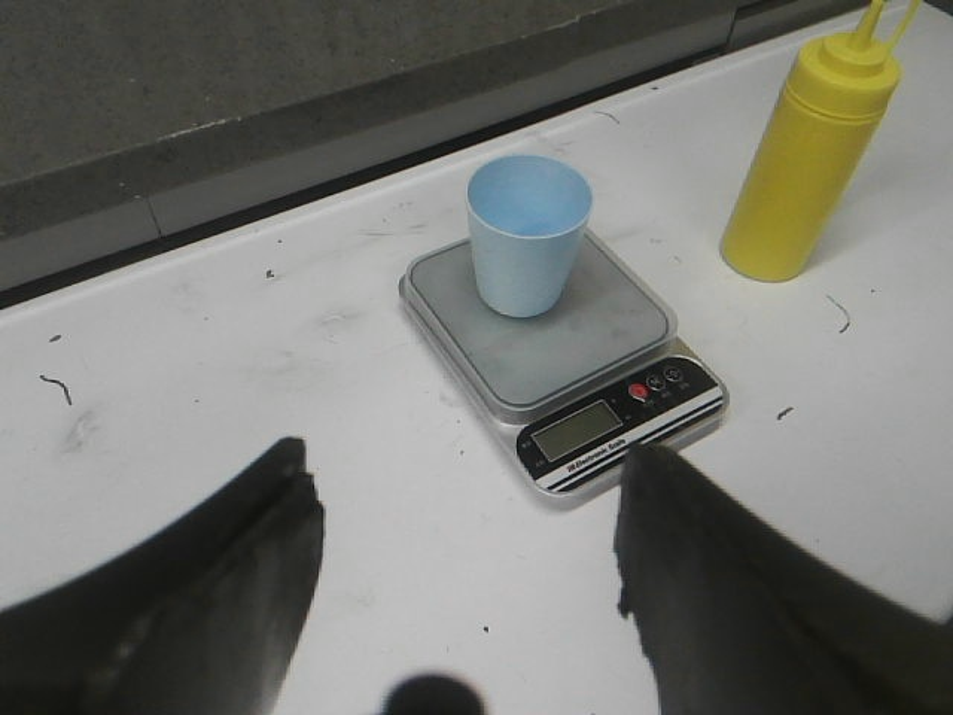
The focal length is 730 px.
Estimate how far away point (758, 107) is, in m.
0.708
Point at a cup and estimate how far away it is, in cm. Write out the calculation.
Position in the image: (526, 255)
Edge pixels: (529, 155), (529, 316)
Apparent span = 316 - 155 = 161 px
Actual span ≈ 9.9 cm
Depth = focal length · actual span / apparent span = 730 · 9.9 / 161 = 44.9 cm
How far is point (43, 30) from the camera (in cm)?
53.4
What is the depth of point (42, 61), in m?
0.538
